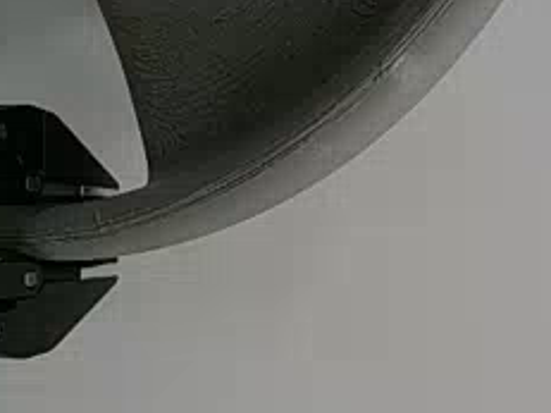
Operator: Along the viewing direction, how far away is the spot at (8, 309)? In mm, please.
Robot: 119
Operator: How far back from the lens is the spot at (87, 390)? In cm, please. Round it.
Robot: 29
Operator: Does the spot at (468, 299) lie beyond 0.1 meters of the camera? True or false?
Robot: true
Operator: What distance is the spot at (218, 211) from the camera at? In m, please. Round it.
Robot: 0.12
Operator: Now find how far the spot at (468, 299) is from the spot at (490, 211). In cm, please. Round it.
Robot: 5
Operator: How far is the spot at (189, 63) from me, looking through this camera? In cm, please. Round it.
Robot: 14
